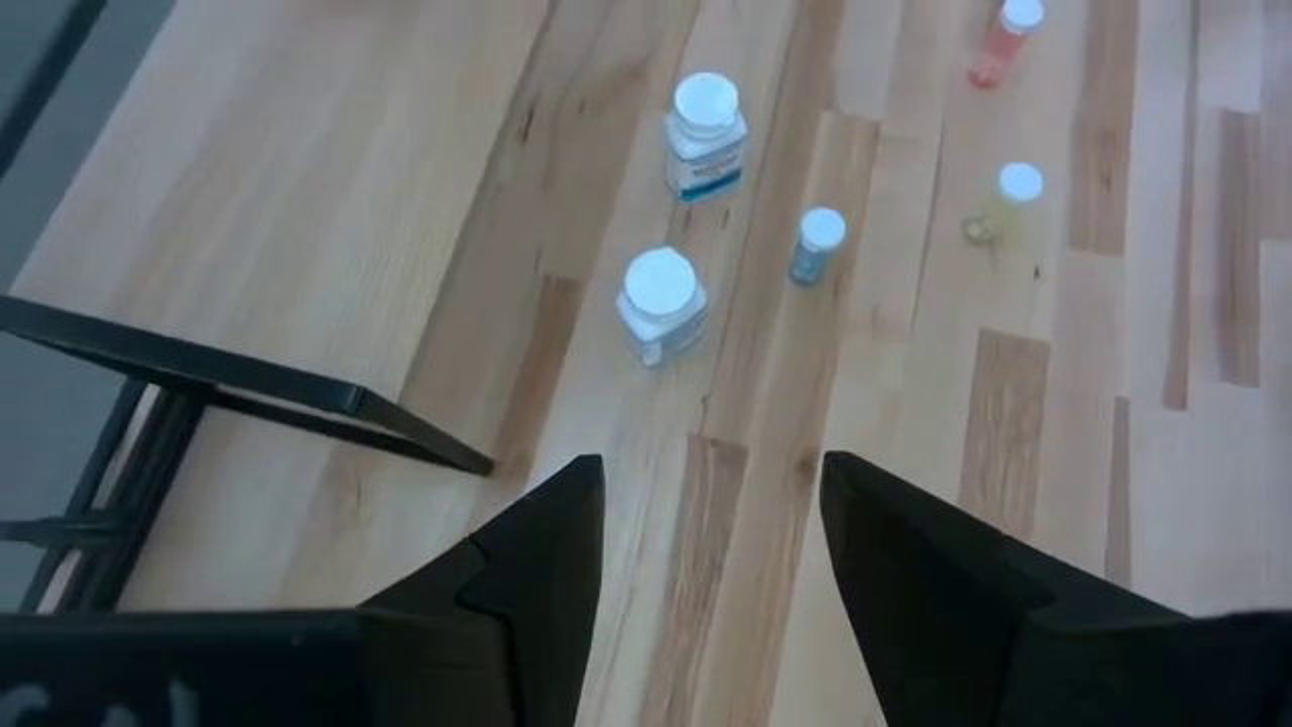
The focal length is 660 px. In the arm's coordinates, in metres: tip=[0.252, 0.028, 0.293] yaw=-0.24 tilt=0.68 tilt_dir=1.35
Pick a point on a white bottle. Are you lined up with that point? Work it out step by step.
White bottle: pixel (661, 303)
Where the gripper would land if lowered straight down: (679, 568)
Offset right in the picture: about -0.010 m
Offset up in the picture: about 0.134 m
Picture right, in the arm's axes = (cos(yaw), sin(yaw)) = (cos(-0.24), sin(-0.24)) = (0.971, -0.238)
Picture up, in the arm's axes = (-sin(yaw), cos(yaw)) = (0.238, 0.971)
Move = offset right * picture right + offset up * picture up = -0.010 * (0.971, -0.238) + 0.134 * (0.238, 0.971) = (0.022, 0.132) m
New position = tip + move = (0.252, 0.028) + (0.022, 0.132) = (0.274, 0.160) m
Distance to move = sqrt(0.022^2 + 0.132^2) = 0.134 m
Lined up (within 0.02 m)? 0.134 >= 0.02, so no
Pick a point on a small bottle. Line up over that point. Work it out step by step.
Small bottle: pixel (707, 130)
Where the gripper would land if lowered straight down: (679, 568)
Offset right in the picture: about 0.018 m
Offset up in the picture: about 0.250 m
Picture right, in the arm's axes = (cos(yaw), sin(yaw)) = (cos(-0.24), sin(-0.24)) = (0.971, -0.238)
Picture up, in the arm's axes = (-sin(yaw), cos(yaw)) = (0.238, 0.971)
Move = offset right * picture right + offset up * picture up = 0.018 * (0.971, -0.238) + 0.250 * (0.238, 0.971) = (0.077, 0.238) m
New position = tip + move = (0.252, 0.028) + (0.077, 0.238) = (0.329, 0.266) m
Distance to move = sqrt(0.077^2 + 0.238^2) = 0.250 m
Lined up to begin with (within 0.02 m)? 0.250 >= 0.02, so no
